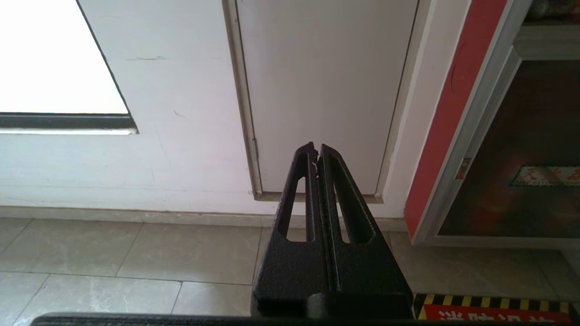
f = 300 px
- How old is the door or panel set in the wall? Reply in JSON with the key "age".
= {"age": "can't tell from the photo"}
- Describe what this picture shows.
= A black gripper points toward a white wall with a framed panel, above a grey tiled floor, with a bright window on the left and a red strip beside a glass-fronted cabinet on the right.
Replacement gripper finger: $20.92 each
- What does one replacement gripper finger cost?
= One replacement gripper finger costs $20.92.
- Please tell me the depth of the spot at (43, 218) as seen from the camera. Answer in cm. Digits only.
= 155.2
